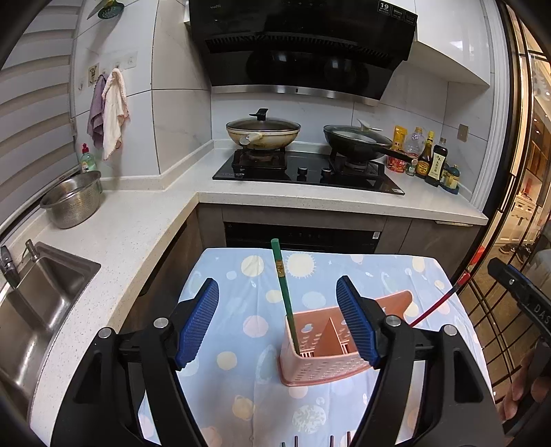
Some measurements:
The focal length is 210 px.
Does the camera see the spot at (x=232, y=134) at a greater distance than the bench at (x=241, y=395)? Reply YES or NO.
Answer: YES.
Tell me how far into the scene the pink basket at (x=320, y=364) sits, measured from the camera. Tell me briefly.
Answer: About 20.0 centimeters from the camera.
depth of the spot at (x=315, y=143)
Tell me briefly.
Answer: Approximately 113.1 centimeters.
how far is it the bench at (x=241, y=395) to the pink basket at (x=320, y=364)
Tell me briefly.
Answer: My estimate is 15.2 centimeters.
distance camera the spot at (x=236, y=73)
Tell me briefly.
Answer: About 84.0 centimeters.
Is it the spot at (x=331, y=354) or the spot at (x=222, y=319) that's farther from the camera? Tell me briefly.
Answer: Looks like the spot at (x=222, y=319).
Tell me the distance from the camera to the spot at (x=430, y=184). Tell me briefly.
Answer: Roughly 91.4 centimeters.
